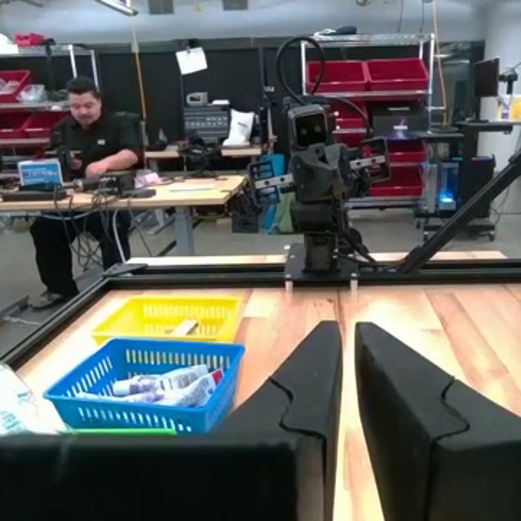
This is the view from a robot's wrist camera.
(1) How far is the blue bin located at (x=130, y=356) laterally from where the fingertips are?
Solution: left by 20.0 cm
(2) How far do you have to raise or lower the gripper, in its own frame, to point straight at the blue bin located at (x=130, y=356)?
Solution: down by 20.9 cm
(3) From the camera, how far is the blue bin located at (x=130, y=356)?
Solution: 50.3 cm
